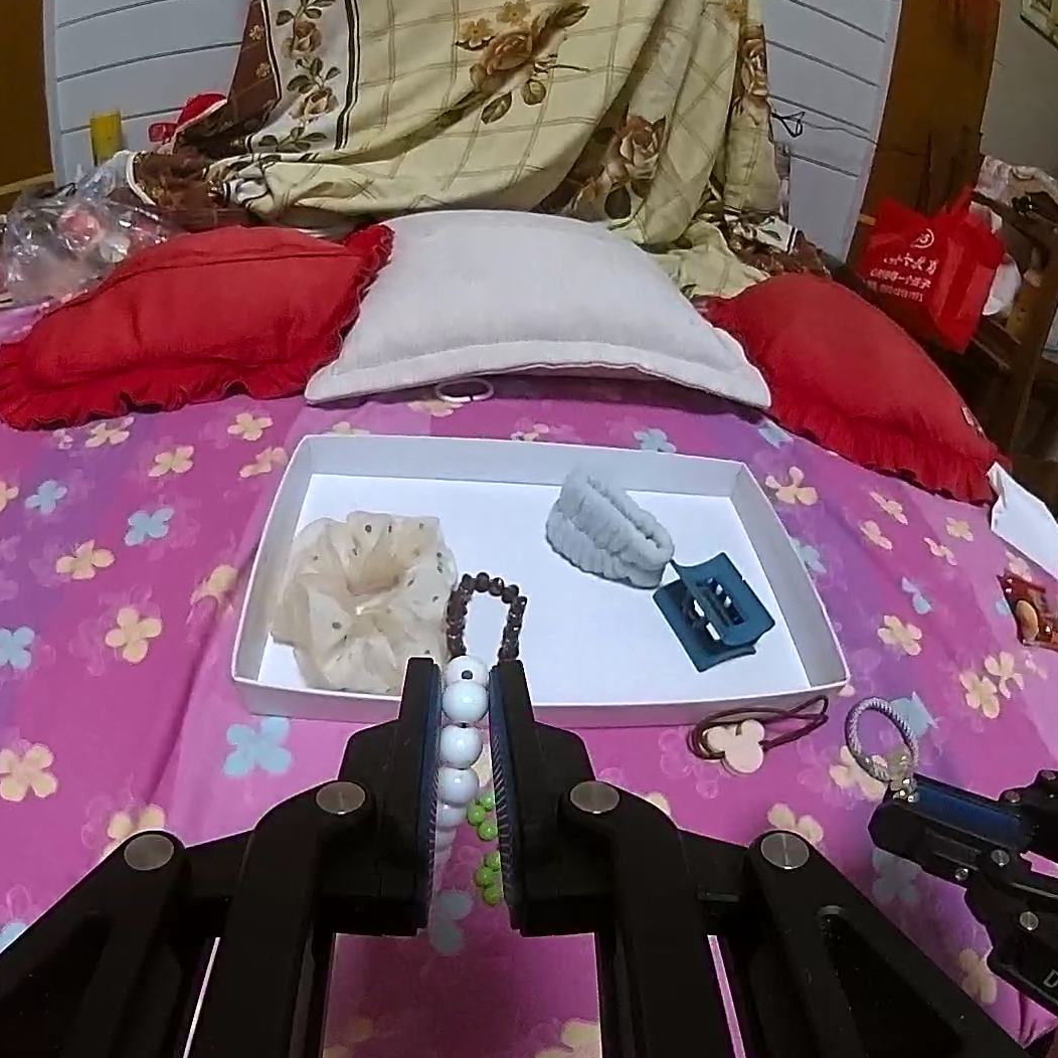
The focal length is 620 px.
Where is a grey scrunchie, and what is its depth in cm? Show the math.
Location: (593, 526)
Edges: (593, 572), (628, 497)
Size in the image = √((628 - 593)² + (572 - 497)²) = 83 px
Actual size ≈ 5.2 cm
Depth = focal length · actual size / size in the image = 620 · 5.2 / 83 = 38.8 cm
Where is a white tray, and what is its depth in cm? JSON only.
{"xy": [598, 654], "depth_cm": 34.4}
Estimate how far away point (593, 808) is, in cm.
7.6
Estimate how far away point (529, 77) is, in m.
0.799
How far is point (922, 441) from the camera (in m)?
0.510
